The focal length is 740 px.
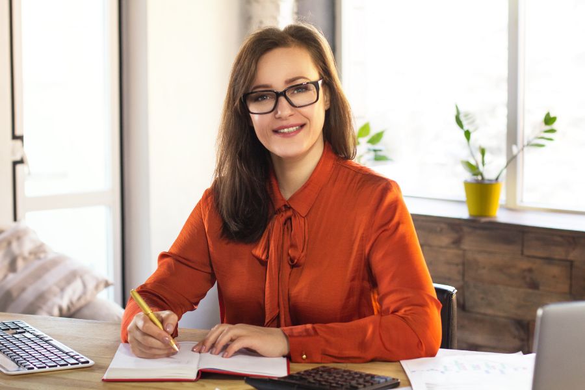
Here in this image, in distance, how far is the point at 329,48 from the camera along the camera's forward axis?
6.61 ft

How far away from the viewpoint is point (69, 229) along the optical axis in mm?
3709

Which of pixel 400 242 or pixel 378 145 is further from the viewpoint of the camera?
pixel 378 145

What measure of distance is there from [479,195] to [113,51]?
198 centimetres

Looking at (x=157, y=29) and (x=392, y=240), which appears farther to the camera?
(x=157, y=29)

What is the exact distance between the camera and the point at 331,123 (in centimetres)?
200

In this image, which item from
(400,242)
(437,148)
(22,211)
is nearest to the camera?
(400,242)

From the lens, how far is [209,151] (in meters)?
4.16

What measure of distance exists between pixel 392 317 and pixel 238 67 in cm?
76

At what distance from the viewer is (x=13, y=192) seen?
131 inches

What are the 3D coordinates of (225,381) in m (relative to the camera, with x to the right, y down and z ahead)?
(-0.13, 0.36, 1.43)

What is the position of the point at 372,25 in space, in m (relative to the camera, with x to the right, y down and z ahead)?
(0.47, -1.01, 4.36)

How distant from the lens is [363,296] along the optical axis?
183 centimetres

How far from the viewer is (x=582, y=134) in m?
3.58

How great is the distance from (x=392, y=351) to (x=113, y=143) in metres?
2.62

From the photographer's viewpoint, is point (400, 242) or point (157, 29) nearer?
point (400, 242)

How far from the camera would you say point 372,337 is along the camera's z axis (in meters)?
1.56

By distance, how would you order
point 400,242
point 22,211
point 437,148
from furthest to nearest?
1. point 437,148
2. point 22,211
3. point 400,242

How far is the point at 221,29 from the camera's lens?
13.6 feet

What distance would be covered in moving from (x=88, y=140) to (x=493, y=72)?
6.99 ft

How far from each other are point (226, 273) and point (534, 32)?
250 cm

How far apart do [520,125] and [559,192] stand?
39cm

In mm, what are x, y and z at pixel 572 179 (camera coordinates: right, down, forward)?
(1384, -76, 3639)
